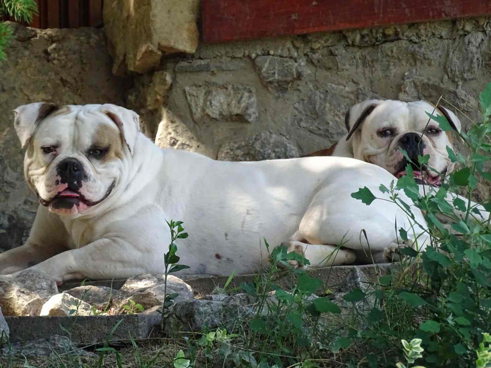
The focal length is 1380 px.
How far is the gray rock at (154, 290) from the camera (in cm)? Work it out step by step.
Edges: (113, 297), (193, 293)
True span ≈ 33.6 cm
Span in pixels = √((193 − 113)² + (297 − 293)²) = 80 px
Distance from the camera = focal length × true span / span in pixels = 1380 × 33.6 / 80 = 579.6 cm
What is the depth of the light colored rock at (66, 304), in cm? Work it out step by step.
Edges: (41, 309), (92, 307)
True span ≈ 20.5 cm
Span in pixels = √((92 − 41)² + (309 − 307)²) = 51 px
Distance from the camera = focal length × true span / span in pixels = 1380 × 20.5 / 51 = 554.7 cm
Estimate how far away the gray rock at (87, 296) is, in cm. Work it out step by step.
Edges: (70, 289), (108, 308)
True span ≈ 18.6 cm
Span in pixels = √((108 − 70)² + (308 − 289)²) = 42 px
Distance from the camera = focal length × true span / span in pixels = 1380 × 18.6 / 42 = 611.1 cm
